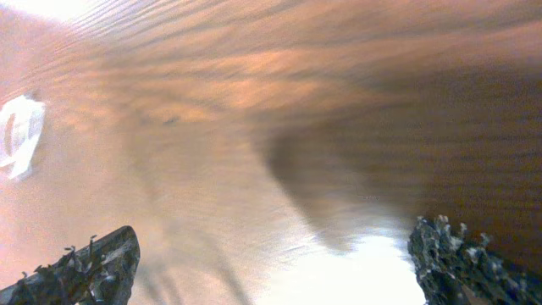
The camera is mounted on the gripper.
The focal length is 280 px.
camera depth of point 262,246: 13.7 centimeters
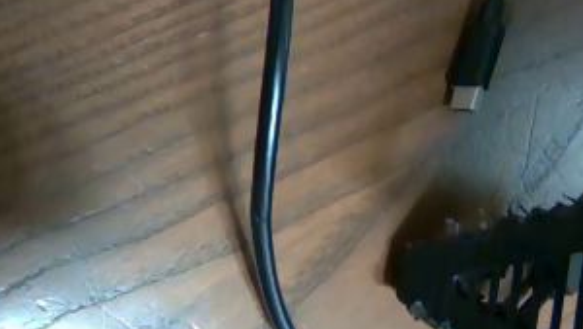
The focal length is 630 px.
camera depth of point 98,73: 13.2 centimeters
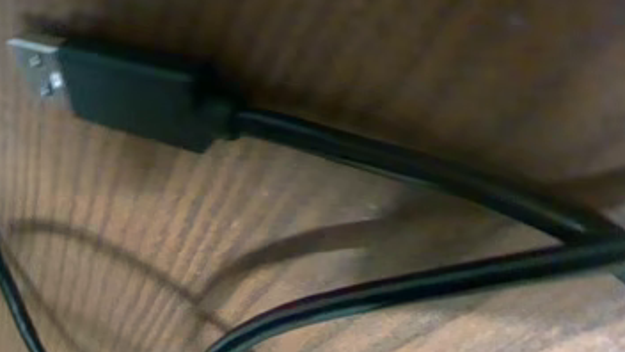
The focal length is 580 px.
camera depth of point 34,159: 12.5 centimeters
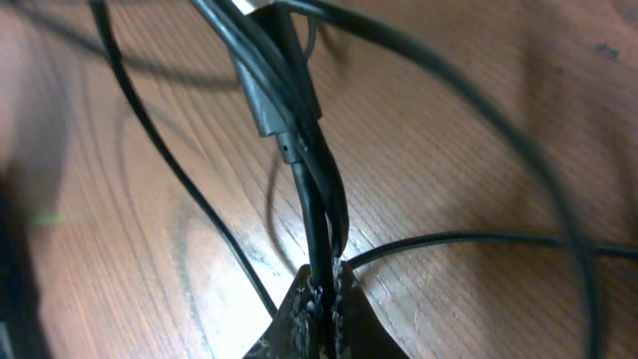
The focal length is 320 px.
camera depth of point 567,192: 13.7 centimeters
